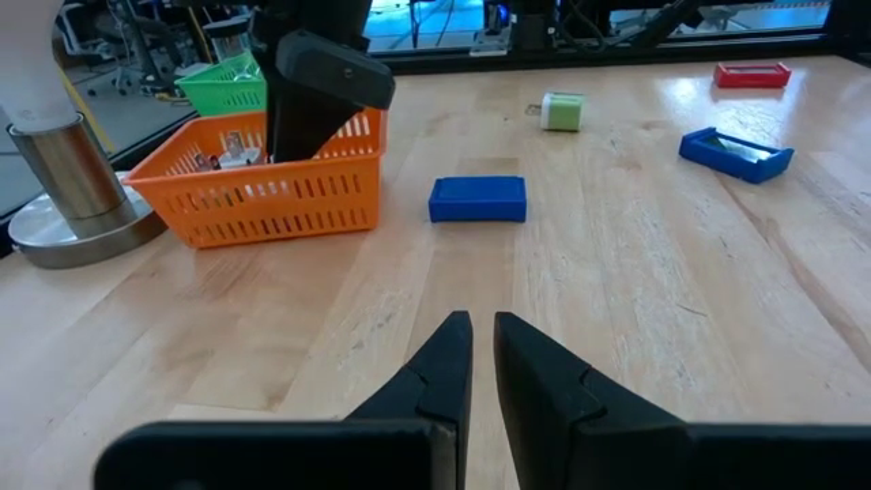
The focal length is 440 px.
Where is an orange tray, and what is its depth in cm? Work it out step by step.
Location: (274, 202)
Edges: (136, 190), (378, 163)
Size in pixels = √((378 - 136)² + (190 - 163)²) = 244 px
Real size ≈ 13.6 cm
Depth = focal length × real size / size in pixels = 440 × 13.6 / 244 = 24.5 cm
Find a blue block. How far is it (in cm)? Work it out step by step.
Location: (470, 198)
Edges: (430, 198), (526, 198)
Size in pixels = 526 - 430 = 96 px
Real size ≈ 6.0 cm
Depth = focal length × real size / size in pixels = 440 × 6.0 / 96 = 27.5 cm
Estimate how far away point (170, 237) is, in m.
0.30
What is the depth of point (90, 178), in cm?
28.3
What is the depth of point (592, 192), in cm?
30.4
